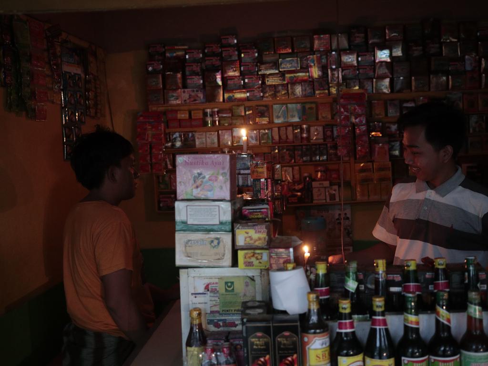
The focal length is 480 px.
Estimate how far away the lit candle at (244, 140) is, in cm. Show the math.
Edges: (243, 128), (245, 153)
True size ≈ 17.3 cm
Size in pixels = √((245 - 243)² + (153 - 128)²) = 25 px
Distance = focal length × true size / size in pixels = 480 × 17.3 / 25 = 332.2 cm
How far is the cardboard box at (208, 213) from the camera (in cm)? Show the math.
Edges: (174, 216), (238, 215)
True size ≈ 22.6 cm
Size in pixels = √((238 - 174)² + (216 - 215)²) = 64 px
Distance = focal length × true size / size in pixels = 480 × 22.6 / 64 = 169.5 cm
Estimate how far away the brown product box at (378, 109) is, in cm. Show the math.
Edges: (378, 100), (378, 118)
True size ≈ 19.5 cm
Size in pixels = 118 - 100 = 18 px
Distance = focal length × true size / size in pixels = 480 × 19.5 / 18 = 520.0 cm
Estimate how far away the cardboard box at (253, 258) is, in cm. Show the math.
Edges: (237, 259), (269, 259)
True size ≈ 11.1 cm
Size in pixels = 269 - 237 = 32 px
Distance = focal length × true size / size in pixels = 480 × 11.1 / 32 = 166.5 cm
